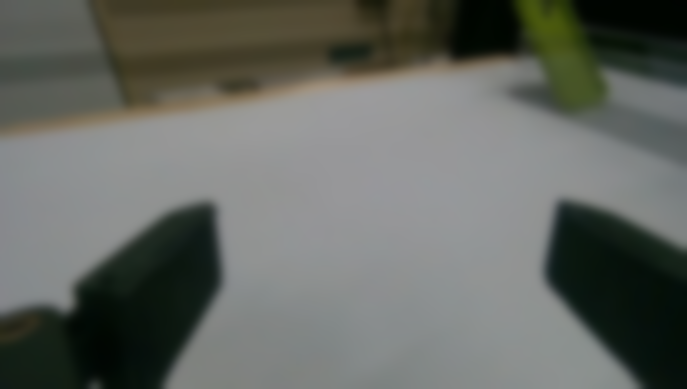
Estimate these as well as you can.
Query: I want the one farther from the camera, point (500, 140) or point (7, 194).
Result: Point (500, 140) lies farther out.
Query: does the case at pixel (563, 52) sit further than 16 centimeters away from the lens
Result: yes
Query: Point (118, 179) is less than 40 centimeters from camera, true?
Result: yes
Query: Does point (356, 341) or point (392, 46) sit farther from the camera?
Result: Point (392, 46) is deeper.
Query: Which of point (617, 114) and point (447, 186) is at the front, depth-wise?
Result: The nearer one is point (447, 186).
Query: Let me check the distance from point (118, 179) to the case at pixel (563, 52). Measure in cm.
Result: The distance is about 44.6 centimeters.
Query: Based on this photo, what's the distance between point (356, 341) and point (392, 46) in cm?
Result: Around 165.5 centimeters, point to point.
